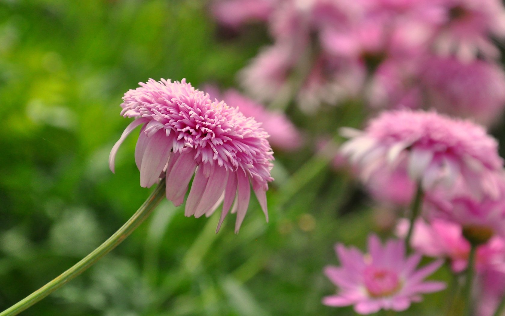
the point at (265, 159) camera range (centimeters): 17
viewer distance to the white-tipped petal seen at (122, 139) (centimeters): 17
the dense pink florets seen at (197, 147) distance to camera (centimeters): 16
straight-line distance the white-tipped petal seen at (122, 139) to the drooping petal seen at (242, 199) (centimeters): 3
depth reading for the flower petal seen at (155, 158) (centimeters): 16
